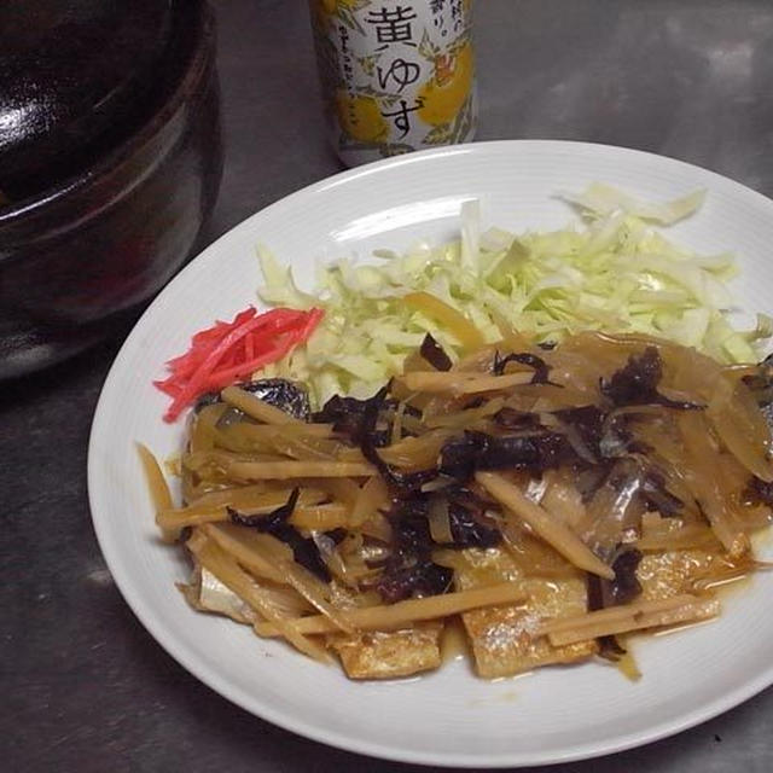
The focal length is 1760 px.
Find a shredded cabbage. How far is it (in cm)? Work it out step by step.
Position in the image: (516, 292)
Edge pixels: (266, 300), (733, 267)
Span in the image = sqrt((733 - 266)^2 + (300 - 267)^2) = 468 px
Physical span: about 17.9 cm
Depth = focal length * physical span / span in the image = 1760 * 17.9 / 468 = 67.3 cm
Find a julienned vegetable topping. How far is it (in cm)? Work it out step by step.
Position in the image: (234, 353)
Edge pixels: (162, 390), (319, 309)
Span in the image = sqrt((319 - 162)^2 + (390 - 309)^2) = 177 px
Physical span: about 6.5 cm
Depth = focal length * physical span / span in the image = 1760 * 6.5 / 177 = 64.6 cm
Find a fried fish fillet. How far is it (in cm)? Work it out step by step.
Position in the image: (519, 621)
Edge pixels: (459, 562), (573, 662)
Span in the image = sqrt((573 - 459)^2 + (662 - 562)^2) = 152 px
Physical span: about 4.8 cm
Depth = focal length * physical span / span in the image = 1760 * 4.8 / 152 = 55.6 cm
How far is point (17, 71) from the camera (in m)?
0.605
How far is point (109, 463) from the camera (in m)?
0.610
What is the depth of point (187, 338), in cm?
65.4
